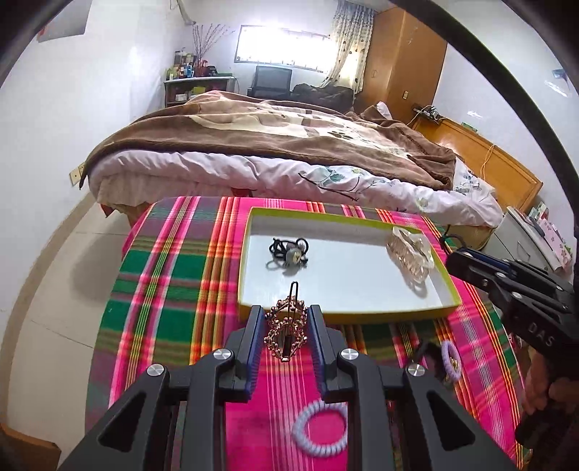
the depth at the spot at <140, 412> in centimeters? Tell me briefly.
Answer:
Somewhere near 4.6 cm.
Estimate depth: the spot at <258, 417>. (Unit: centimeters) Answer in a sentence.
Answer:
The depth is 14.4 cm.
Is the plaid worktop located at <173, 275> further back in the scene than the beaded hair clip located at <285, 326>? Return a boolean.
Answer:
true
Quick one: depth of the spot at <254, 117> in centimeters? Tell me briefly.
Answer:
About 86.0 cm from the camera.
